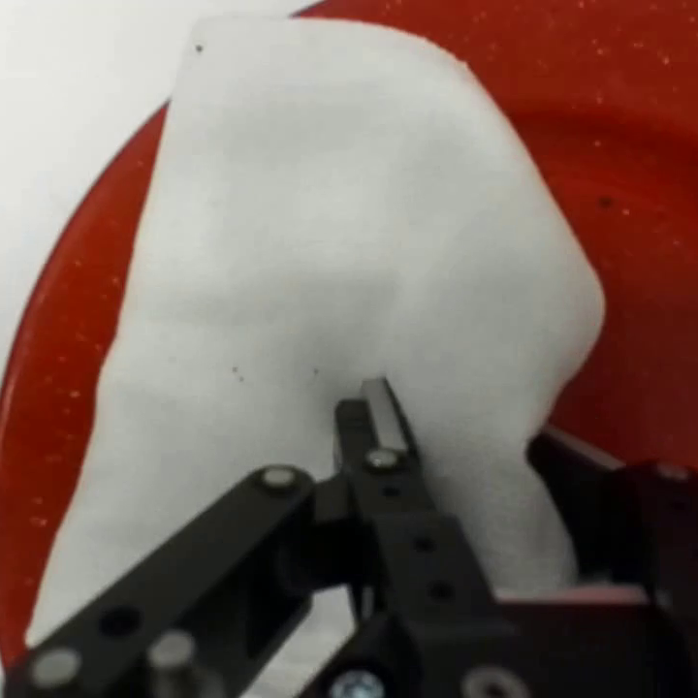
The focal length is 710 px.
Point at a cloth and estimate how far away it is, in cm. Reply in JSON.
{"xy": [359, 253], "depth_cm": 15.7}
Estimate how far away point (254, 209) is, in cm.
15.8
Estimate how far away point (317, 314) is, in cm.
15.9
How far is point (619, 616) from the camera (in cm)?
8.8
